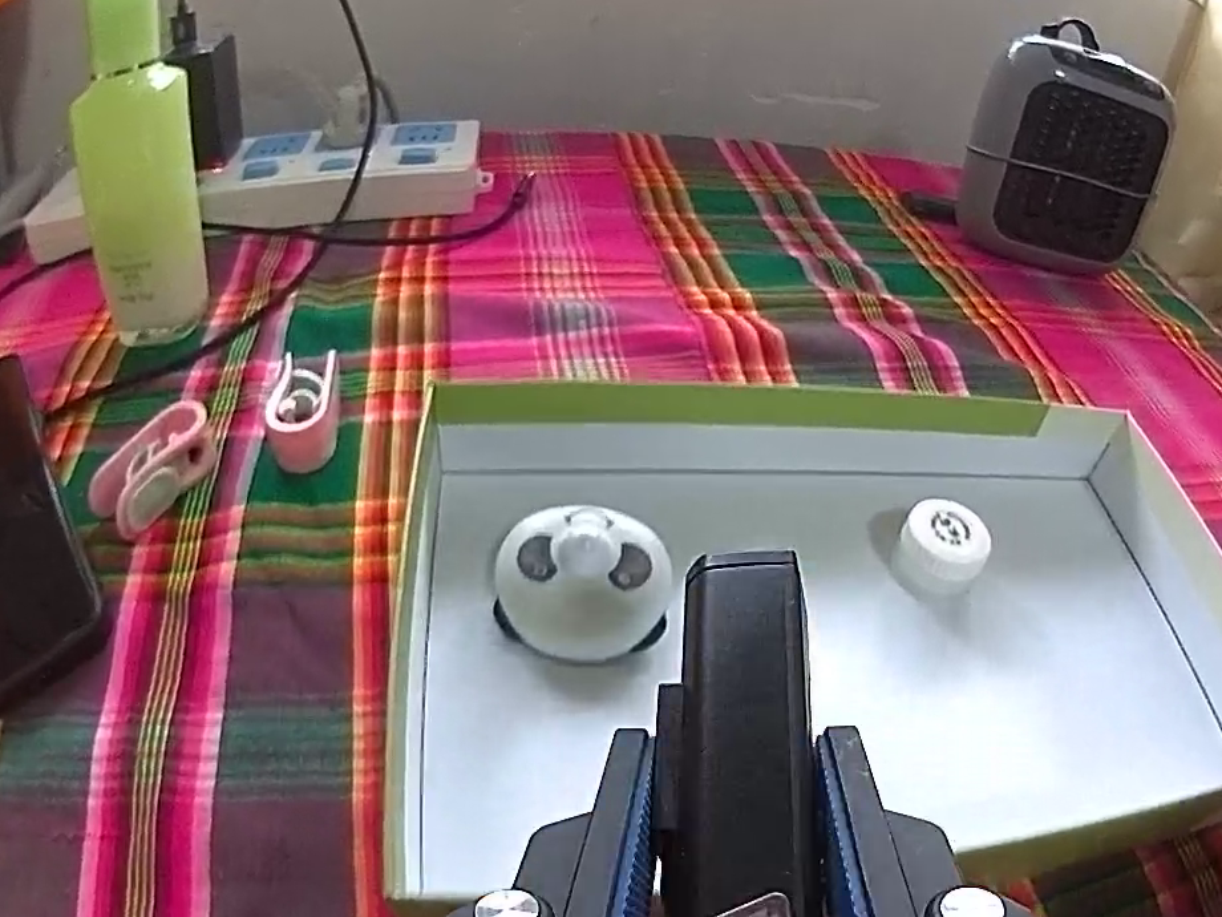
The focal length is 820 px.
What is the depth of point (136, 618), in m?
0.187
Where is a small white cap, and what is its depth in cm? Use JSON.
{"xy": [943, 544], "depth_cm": 23.4}
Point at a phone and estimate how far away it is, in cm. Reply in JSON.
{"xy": [28, 597], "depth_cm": 17.1}
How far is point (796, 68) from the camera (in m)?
0.537
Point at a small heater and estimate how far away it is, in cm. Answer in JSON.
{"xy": [1068, 141], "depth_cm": 37.9}
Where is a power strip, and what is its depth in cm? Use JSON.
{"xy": [286, 177], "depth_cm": 32.4}
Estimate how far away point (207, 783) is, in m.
0.162
